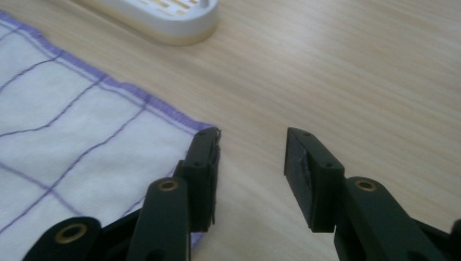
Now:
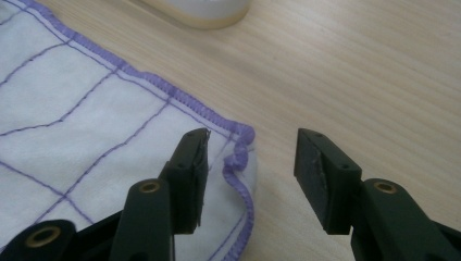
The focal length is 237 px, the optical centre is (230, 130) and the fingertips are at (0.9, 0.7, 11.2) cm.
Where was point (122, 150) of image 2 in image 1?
[102, 148]
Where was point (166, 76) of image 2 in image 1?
[143, 86]
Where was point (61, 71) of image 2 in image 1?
[48, 83]
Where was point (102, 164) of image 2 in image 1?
[84, 160]
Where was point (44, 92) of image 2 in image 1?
[32, 102]
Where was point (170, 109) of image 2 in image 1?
[145, 113]
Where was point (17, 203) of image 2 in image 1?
[8, 197]
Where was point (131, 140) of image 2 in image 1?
[110, 140]
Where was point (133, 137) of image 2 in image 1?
[112, 137]
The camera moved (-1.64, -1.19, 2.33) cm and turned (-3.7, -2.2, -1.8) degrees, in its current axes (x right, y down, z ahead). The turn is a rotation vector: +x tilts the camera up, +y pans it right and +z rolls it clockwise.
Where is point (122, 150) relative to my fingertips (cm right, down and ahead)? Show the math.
Same point in image 1: (102, 148)
Lens distortion: small
With the camera's turn undone = (102, 148) rotated by (3.7, 2.2, 1.8) degrees = (114, 129)
Shift in y = 129 - 150 = -21 px
Pixels from centre = 129 - 130 = -1 px
Depth = (focal length * move down - pixels from centre * move ahead) / shift = (237 * (-1.19) - (-1) * 2.33) / (-21) = (-282.03 - (-2.33)) / (-21) = -279.7 / (-21) = 13.3 cm
Right of the camera = (x - centre x) * depth / focal length = (122 - 230) * 13.3 / 237 = -6.1 cm
Down from the camera = (y - centre y) * depth / focal length = (150 - 130) * 13.3 / 237 = 1.1 cm
From the fingertips = (right, down, depth) - fingertips = (-6.1, 1.1, 13.3) - (0.9, 0.7, 11.2) = (-7.0, 0.4, 2.1) cm
If I closed now, would that point be between the fingertips? no
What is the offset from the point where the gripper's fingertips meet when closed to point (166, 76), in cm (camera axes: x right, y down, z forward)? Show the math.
Same point in image 1: (143, 86)
Lens distortion: small, but the shift is too small to rely on once the turn is undone
Depth: about 15.8 cm
Right of the camera = (x - centre x) * depth / focal length = (166 - 230) * 15.8 / 237 = -4.3 cm
Down from the camera = (y - centre y) * depth / focal length = (76 - 130) * 15.8 / 237 = -3.6 cm
From the fingertips = (right, down, depth) - fingertips = (-4.3, -3.6, 15.8) - (0.9, 0.7, 11.2) = (-5.2, -4.3, 4.6) cm
If I closed now, would that point be between the fingertips? no
